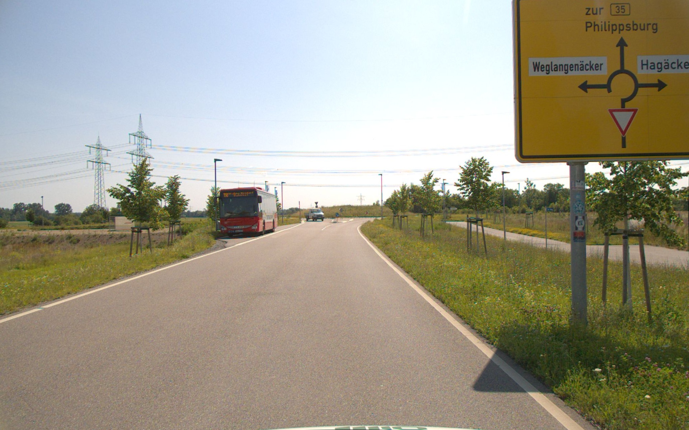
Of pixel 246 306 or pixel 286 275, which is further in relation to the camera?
pixel 286 275

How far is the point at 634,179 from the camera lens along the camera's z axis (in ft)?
35.9

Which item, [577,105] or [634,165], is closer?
[577,105]

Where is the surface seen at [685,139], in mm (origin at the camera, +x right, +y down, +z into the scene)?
(5039, -1027, 8703)

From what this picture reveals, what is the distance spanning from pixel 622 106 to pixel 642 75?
525 millimetres

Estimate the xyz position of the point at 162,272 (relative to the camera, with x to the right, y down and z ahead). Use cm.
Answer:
(-473, 146, 1460)

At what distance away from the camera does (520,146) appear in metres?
8.71

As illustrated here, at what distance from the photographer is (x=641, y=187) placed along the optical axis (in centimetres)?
1130

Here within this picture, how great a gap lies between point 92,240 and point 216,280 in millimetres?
61622

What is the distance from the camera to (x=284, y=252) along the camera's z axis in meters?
21.9

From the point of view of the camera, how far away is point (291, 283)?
1234 centimetres

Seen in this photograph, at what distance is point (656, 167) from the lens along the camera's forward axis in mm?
10281

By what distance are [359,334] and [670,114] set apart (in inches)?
224

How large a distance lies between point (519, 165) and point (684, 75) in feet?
8.86

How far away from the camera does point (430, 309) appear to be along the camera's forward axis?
9.22m

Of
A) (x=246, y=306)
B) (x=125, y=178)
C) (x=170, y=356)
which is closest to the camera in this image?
(x=170, y=356)

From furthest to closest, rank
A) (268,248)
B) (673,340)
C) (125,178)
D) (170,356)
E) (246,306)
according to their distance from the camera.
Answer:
(268,248), (125,178), (246,306), (673,340), (170,356)

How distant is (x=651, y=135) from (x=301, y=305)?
594 cm

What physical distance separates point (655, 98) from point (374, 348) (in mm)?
5710

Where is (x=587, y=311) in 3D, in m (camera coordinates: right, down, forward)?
(3.96, 1.60, 9.66)

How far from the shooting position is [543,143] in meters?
8.69

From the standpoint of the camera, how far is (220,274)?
14005mm

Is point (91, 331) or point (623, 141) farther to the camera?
point (623, 141)
